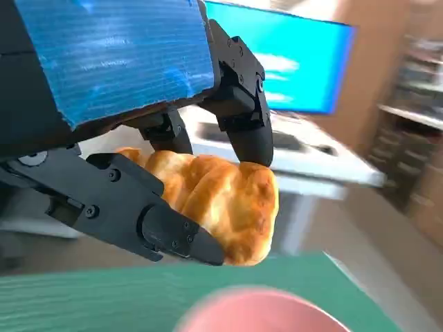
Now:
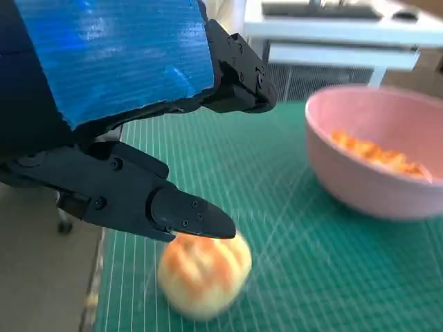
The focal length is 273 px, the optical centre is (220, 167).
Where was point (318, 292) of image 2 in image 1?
out of view
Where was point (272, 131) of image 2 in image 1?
[151, 322]
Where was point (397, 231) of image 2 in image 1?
out of view
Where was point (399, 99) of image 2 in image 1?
[288, 307]
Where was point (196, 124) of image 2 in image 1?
[50, 313]
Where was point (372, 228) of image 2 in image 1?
out of view
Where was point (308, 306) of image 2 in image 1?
out of view
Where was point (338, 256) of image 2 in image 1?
out of view
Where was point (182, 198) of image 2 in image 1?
on the gripper
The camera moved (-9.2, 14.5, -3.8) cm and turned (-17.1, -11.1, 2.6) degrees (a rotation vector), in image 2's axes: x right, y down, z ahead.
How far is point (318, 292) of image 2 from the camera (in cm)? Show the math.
Same point in image 1: out of view, so can't triangulate
Depth ≈ 23.2 cm
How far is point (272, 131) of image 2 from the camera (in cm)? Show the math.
Same point in image 1: (151, 322)
Lens distortion: small
Corrected for the turn = (151, 322) rotated by (17.1, 11.1, -2.6) degrees = (214, 226)
Parallax in y = 226 − 131 = 95 px
Pixels from centre = 226 − 167 = 59 px
Depth = (focal length × move down − pixels from centre × move ahead) ÷ parallax = (273 × 14.5 − 59 × (-3.8)) ÷ 95 = (3958.5 − (-224.2)) ÷ 95 = 4182.7 ÷ 95 = 44.0 cm
